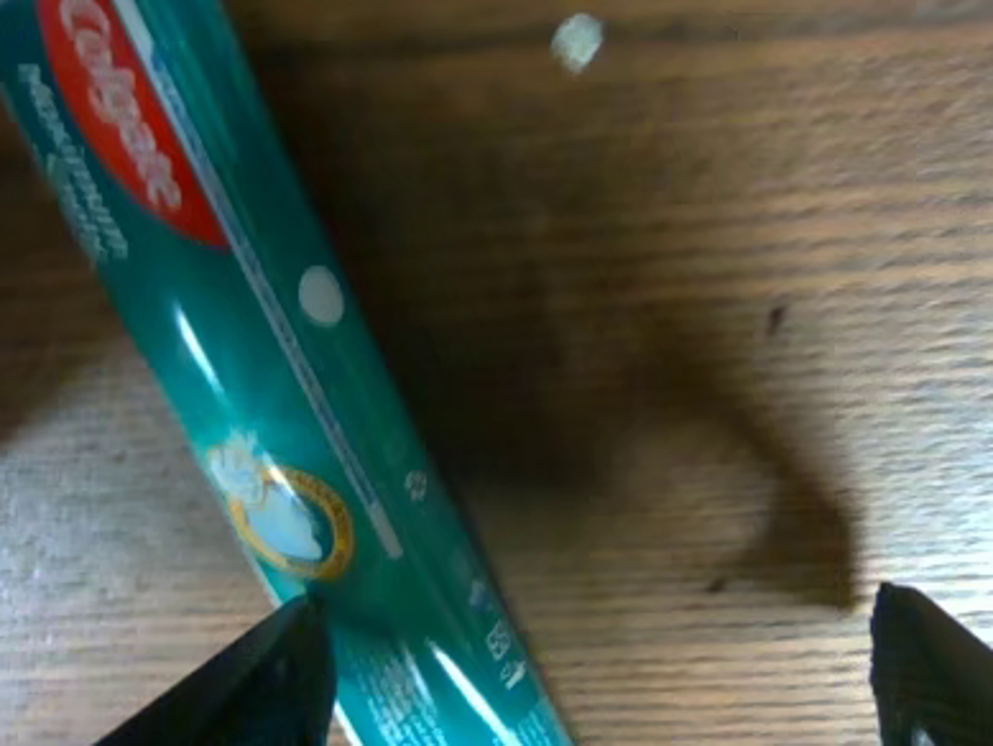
Operator: pointing at the toothpaste tube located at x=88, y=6: required horizontal and vertical move
Answer in centimetres. No need to be exact.
Robot: That's 4 cm to the left and 7 cm up.
